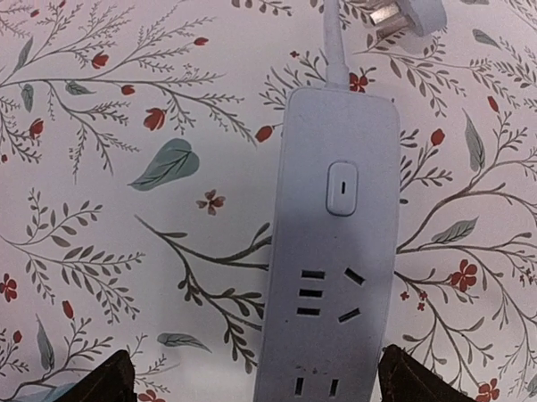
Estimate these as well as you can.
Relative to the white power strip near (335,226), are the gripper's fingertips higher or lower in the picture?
lower

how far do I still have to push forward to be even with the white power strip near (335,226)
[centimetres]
2.5 centimetres

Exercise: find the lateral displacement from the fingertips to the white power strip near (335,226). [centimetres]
2.6 centimetres right

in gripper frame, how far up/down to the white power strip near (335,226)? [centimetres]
4.1 centimetres up

